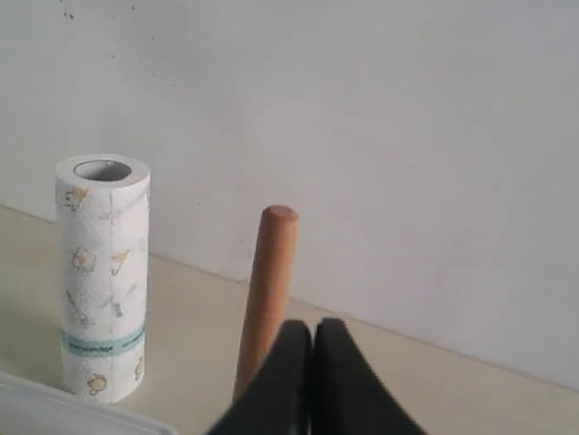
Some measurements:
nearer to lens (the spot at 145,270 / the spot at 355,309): The spot at 145,270
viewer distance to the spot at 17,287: 31 inches
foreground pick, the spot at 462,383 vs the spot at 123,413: The spot at 123,413
